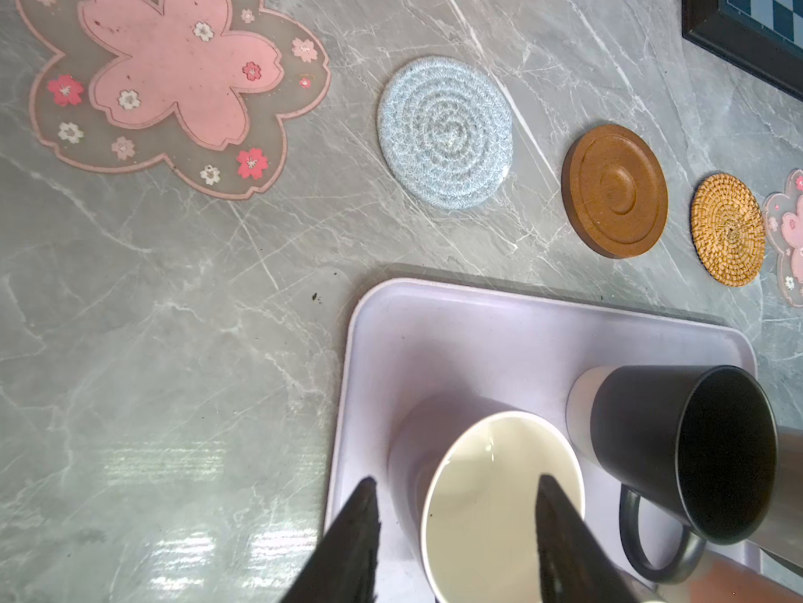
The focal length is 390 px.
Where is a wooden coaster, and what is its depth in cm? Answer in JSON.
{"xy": [613, 183], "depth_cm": 34.1}
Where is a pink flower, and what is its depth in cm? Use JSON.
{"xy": [66, 88], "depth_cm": 20.5}
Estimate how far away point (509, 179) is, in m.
0.307
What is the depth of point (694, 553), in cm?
21.8
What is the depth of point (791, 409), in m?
0.411
